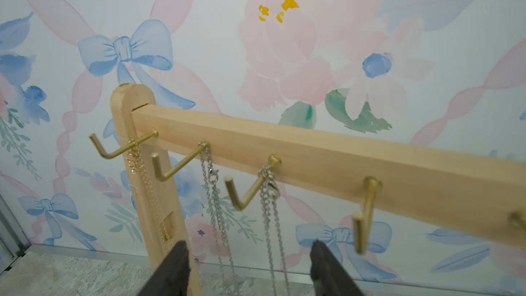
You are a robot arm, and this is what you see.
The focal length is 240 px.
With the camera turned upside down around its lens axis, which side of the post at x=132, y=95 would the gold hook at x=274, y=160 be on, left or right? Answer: left
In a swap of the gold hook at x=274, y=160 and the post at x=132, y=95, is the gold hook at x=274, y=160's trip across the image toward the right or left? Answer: left
